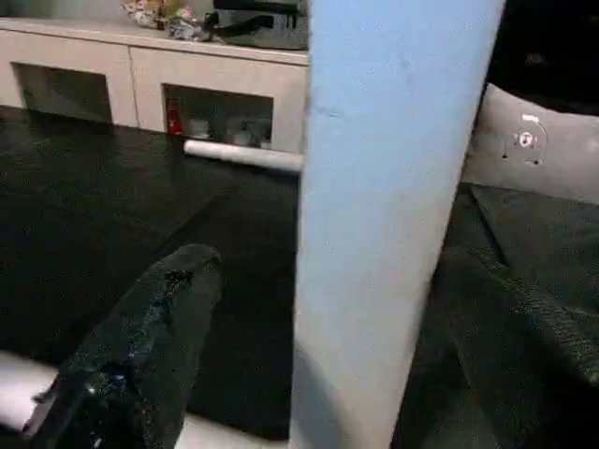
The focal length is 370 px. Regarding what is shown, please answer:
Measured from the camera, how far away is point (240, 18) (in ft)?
1.937

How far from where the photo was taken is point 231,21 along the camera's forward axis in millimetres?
592

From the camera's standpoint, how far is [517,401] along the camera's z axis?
0.234 feet

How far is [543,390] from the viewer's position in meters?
0.066

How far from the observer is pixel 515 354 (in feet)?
0.237

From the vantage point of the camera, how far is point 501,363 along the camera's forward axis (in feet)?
0.247

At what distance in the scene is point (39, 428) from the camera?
47 mm

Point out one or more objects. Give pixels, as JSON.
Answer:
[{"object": "table", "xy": [393, 187]}, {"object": "white cabinet", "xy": [141, 84]}]

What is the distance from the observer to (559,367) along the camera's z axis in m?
0.064
